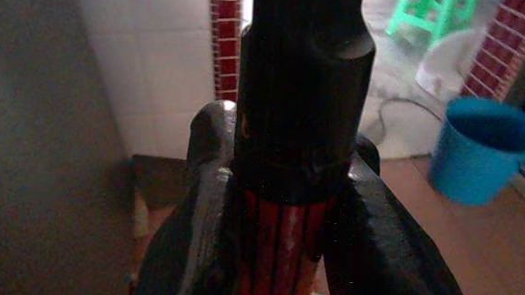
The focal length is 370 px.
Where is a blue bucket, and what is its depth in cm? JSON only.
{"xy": [485, 148], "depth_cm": 90.3}
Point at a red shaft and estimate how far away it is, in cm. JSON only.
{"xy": [275, 289], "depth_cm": 8.5}
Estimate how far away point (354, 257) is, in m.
0.064
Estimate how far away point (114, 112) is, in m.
0.917
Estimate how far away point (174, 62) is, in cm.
88.5
